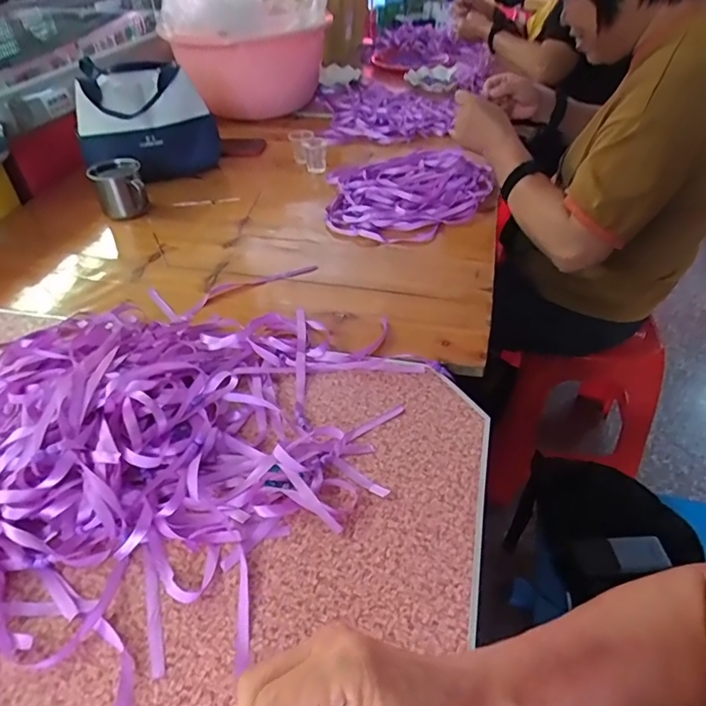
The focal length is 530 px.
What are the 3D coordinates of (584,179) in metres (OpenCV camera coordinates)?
(0.303, -0.227, 0.691)

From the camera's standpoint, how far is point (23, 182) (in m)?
0.97

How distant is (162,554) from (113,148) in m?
0.79

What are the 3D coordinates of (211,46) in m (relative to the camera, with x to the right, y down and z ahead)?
(-0.315, -0.680, 1.173)

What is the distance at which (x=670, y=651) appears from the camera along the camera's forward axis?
1.071ft

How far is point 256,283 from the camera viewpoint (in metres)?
0.74

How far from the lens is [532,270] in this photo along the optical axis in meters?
0.89

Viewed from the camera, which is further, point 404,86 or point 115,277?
point 404,86

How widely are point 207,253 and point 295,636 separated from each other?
22.35 inches

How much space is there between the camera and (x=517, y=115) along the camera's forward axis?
1036 millimetres

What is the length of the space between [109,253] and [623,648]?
2.938 feet

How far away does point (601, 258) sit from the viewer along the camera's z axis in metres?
0.77

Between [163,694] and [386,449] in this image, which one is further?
[386,449]

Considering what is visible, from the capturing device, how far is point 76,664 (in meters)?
0.38

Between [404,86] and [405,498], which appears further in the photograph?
[404,86]

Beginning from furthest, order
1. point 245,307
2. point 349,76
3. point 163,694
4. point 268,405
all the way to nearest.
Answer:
point 349,76, point 245,307, point 268,405, point 163,694

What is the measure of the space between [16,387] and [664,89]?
2.351ft

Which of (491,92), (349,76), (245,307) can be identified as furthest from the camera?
(349,76)

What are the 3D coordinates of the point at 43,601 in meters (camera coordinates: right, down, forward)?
(-0.241, 0.194, 0.411)

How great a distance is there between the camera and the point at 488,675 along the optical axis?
276 millimetres

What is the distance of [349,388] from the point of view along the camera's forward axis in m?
0.58

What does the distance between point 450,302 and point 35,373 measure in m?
0.48

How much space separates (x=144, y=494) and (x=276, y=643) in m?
0.17
